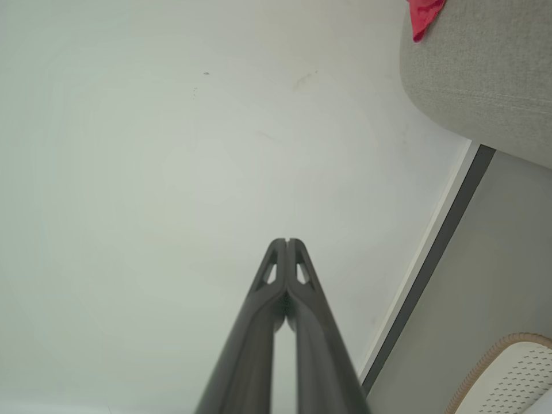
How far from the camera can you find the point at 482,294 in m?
0.541

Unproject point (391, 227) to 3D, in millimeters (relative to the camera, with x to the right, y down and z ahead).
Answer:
(265, 47, 626)

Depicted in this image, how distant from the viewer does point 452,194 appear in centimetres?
59.0

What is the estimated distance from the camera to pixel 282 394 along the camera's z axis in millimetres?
839

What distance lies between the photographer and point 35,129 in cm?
52.9

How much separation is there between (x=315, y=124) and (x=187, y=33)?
26.1 centimetres

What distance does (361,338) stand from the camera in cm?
76.8

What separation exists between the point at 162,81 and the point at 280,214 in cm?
32.8

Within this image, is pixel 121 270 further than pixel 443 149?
Yes

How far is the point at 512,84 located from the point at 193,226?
56.6 centimetres

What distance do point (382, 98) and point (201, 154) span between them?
0.357m

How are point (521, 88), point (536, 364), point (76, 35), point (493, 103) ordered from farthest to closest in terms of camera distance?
point (76, 35)
point (536, 364)
point (493, 103)
point (521, 88)

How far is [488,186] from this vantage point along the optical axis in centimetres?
57.7

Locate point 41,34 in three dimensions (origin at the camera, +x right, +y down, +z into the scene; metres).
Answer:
(-0.382, -0.281, 0.472)

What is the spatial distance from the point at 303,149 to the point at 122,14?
0.366m

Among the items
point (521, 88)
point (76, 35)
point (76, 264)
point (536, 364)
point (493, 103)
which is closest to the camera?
point (521, 88)

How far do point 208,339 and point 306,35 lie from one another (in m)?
0.747

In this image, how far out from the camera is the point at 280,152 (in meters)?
0.556

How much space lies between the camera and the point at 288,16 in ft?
1.544

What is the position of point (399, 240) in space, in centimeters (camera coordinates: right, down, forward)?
(29.3, 7.8, 64.0)

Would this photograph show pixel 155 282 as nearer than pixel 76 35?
No

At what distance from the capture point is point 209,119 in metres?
0.532

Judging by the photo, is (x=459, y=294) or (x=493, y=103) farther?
(x=459, y=294)
